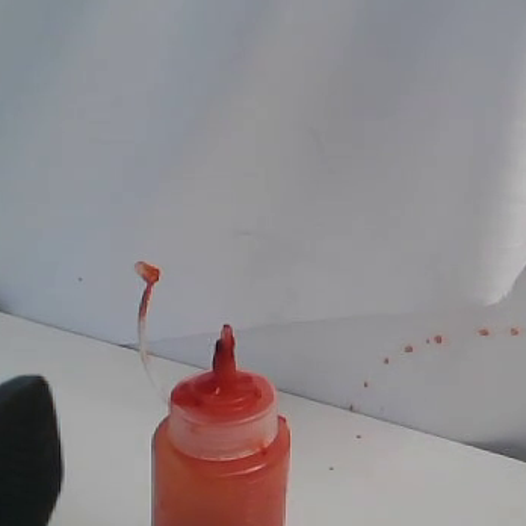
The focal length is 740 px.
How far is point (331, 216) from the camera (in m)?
0.615
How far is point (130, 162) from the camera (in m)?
0.665
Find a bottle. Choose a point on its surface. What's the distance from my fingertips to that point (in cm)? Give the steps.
Where the fingertips would meet: pixel (360, 467), depth ≈ 12.0 cm
Bottle: pixel (219, 517), depth ≈ 36.4 cm
Forward = object depth - fingertip depth = 36.4 - 12.0 = 24.4 cm
Right of the fingertips ≈ -6.5 cm
Down from the fingertips ≈ 9.3 cm
Total distance = √(forward² + right² + down²) = √(24.4² + (-6.5)² + 9.3²) = 26.9 cm
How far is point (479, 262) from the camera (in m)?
0.503
